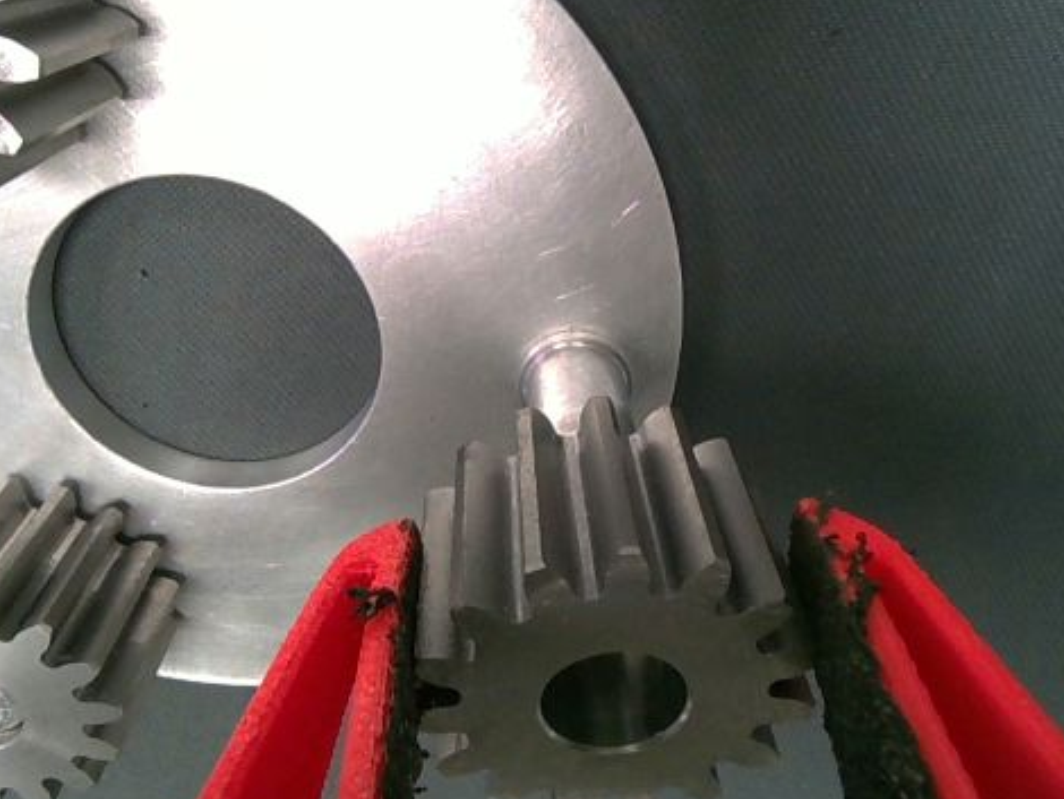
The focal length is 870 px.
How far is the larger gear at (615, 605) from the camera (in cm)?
8.2
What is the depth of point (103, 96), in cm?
10.1
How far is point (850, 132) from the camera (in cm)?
12.1
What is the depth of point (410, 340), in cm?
12.6
